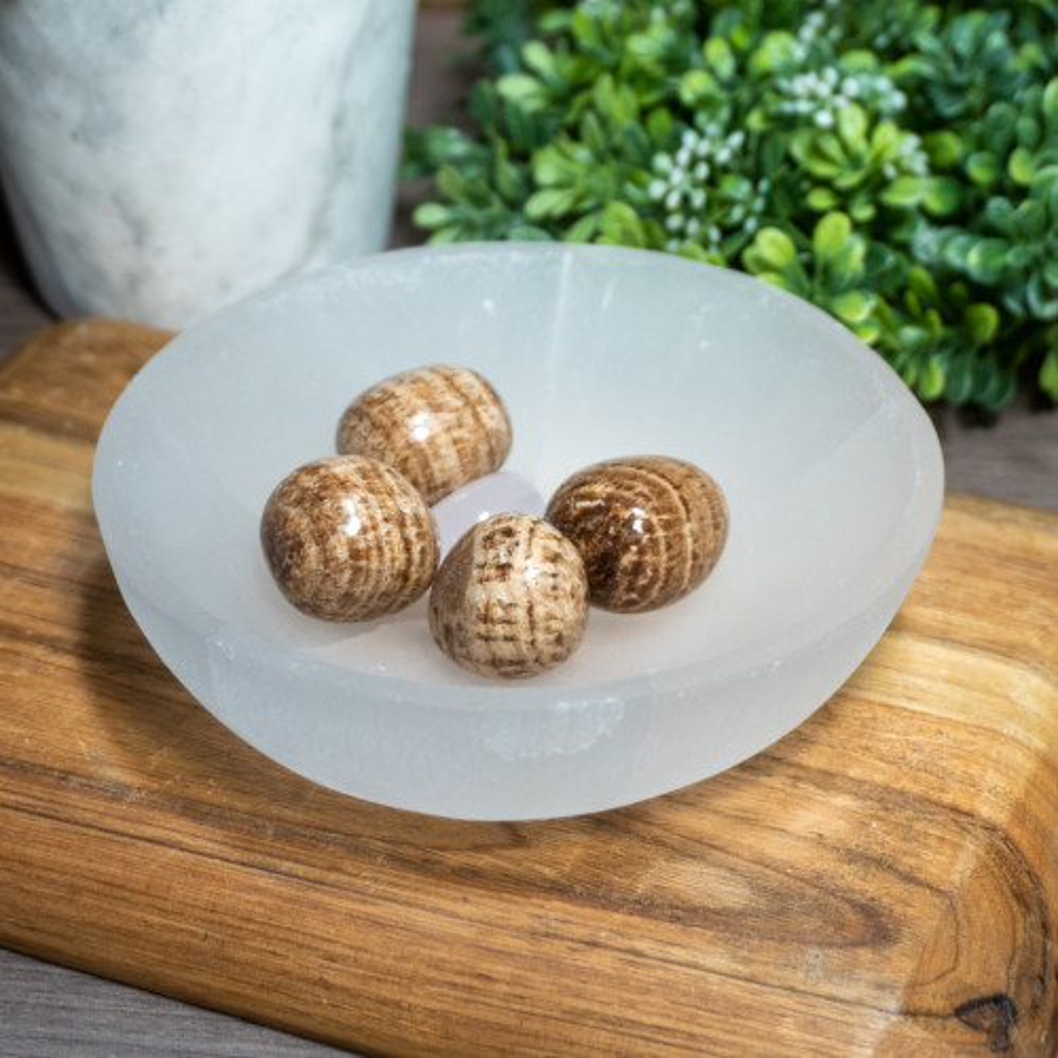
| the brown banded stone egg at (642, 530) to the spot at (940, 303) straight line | 5.4 inches |
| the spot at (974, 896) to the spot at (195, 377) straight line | 6.0 inches |
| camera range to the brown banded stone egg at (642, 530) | 13.2 inches |
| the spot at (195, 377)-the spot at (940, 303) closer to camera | the spot at (195, 377) |
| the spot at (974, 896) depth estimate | 12.8 inches |
